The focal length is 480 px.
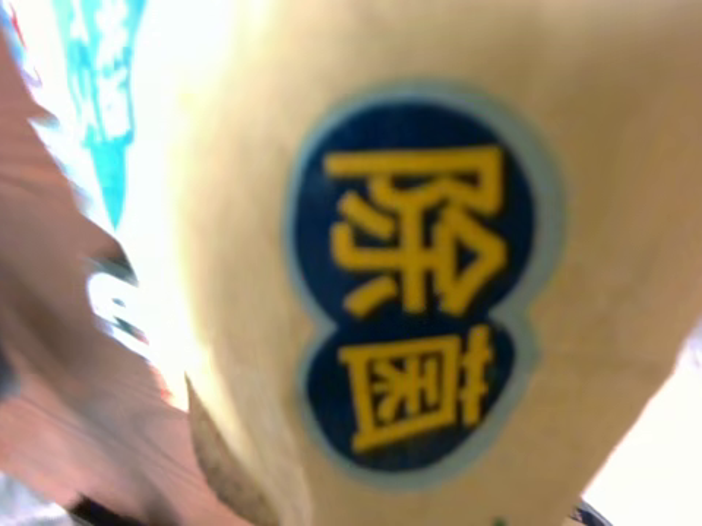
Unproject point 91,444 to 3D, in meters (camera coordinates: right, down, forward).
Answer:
(-0.269, 0.190, 0.516)

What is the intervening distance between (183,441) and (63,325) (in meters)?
0.146

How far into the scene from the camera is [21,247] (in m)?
0.401

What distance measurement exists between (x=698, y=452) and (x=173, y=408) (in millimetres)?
340

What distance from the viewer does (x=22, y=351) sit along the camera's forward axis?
0.509 meters

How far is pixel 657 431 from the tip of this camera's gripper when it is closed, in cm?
12.7

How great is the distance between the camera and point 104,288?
0.985 feet

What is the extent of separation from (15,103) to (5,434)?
1.912 feet

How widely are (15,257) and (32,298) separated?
39 mm

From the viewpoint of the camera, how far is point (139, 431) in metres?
0.430

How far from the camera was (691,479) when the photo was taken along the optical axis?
16.3 centimetres

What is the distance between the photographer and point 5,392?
0.574 metres

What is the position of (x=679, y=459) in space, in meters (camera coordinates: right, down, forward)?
(0.120, 0.072, 0.163)

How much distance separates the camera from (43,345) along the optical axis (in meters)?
0.469

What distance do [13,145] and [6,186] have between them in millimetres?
47

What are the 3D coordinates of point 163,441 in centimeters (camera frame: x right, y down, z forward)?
(-15.7, 15.1, 41.2)

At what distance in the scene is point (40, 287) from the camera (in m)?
0.415

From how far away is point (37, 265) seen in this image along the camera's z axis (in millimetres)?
400

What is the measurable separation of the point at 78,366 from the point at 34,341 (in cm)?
7.1
